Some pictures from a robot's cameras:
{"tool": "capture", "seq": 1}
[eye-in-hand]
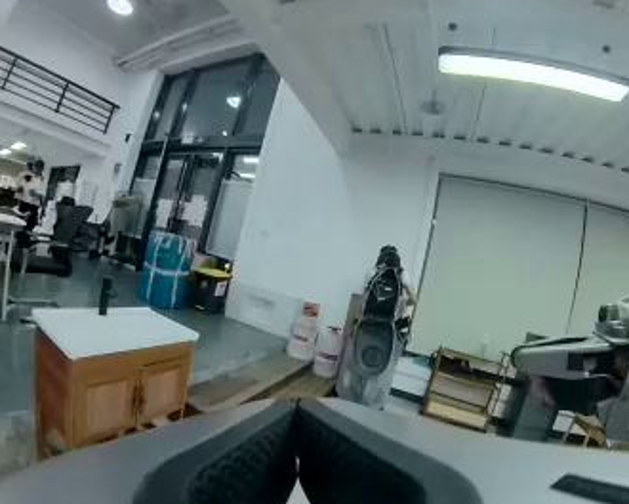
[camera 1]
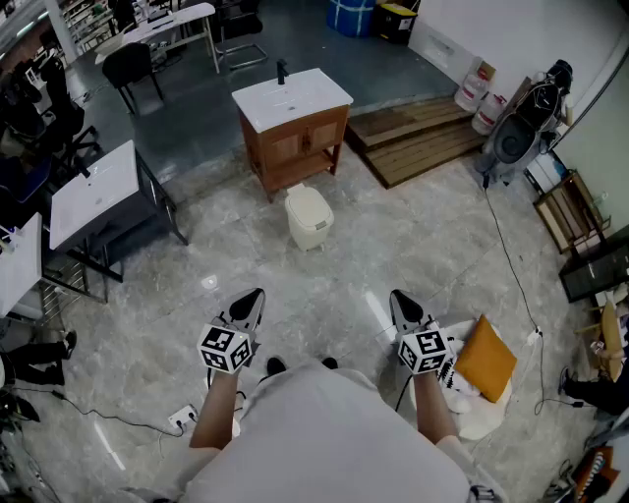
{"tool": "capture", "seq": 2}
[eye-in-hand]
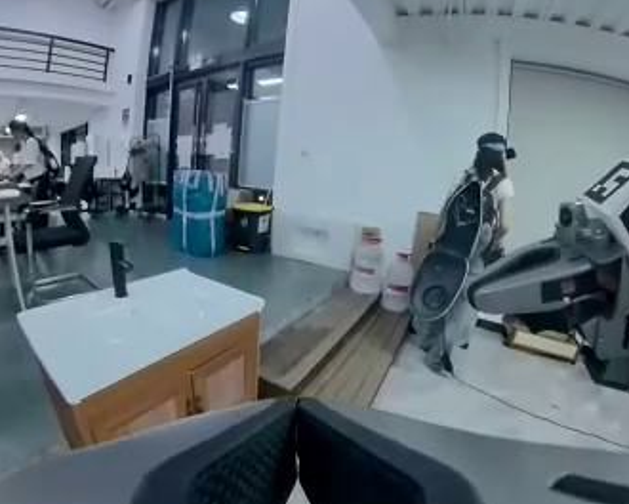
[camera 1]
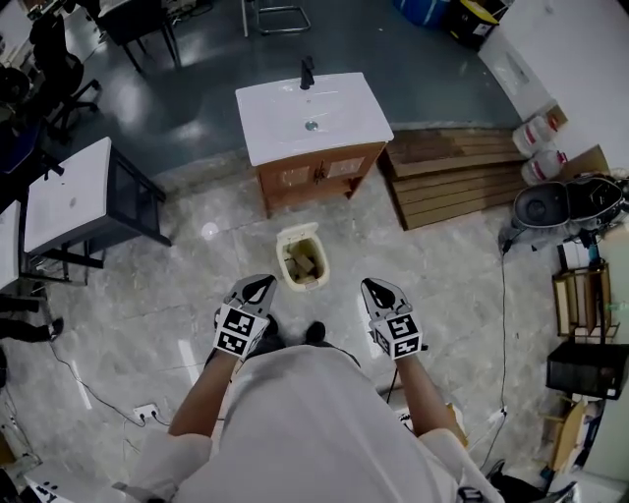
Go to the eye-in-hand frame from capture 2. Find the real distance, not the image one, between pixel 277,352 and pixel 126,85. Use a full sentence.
The actual distance between pixel 277,352 and pixel 126,85 is close to 6.12 m.
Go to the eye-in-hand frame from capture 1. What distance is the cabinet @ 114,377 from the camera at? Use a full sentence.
The distance from the camera to the cabinet @ 114,377 comes out to 0.85 m.
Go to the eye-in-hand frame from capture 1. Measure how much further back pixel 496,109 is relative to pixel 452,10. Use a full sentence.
Along the viewing axis, pixel 496,109 lies beyond pixel 452,10 by 0.97 m.
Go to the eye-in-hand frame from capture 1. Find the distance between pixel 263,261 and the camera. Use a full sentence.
The scene depth at pixel 263,261 is 3.74 m.
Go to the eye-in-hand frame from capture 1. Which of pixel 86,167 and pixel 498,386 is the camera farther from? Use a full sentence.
Looking at pixel 86,167 and pixel 498,386, the one further back is pixel 86,167.
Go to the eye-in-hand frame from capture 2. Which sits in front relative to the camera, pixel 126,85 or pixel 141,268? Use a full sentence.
Out of pixel 126,85 and pixel 141,268, closest to the camera is pixel 141,268.
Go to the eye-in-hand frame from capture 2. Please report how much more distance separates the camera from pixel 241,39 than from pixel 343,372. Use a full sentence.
Pixel 241,39 sits deeper in the scene than pixel 343,372, by 2.16 m.
